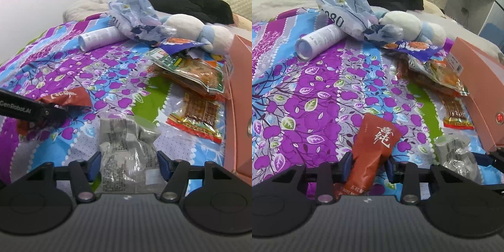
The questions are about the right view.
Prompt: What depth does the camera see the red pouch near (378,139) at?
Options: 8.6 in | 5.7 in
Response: 5.7 in

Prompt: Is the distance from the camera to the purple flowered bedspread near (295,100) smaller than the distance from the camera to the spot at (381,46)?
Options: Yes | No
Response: Yes

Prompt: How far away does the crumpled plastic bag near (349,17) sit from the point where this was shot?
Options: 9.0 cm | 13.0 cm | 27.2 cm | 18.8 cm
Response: 27.2 cm

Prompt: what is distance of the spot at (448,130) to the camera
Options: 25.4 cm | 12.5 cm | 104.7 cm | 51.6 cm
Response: 25.4 cm

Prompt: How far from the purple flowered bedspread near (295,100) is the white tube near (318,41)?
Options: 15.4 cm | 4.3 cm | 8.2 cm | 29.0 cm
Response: 15.4 cm

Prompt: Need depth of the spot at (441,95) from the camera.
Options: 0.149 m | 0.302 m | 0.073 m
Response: 0.302 m

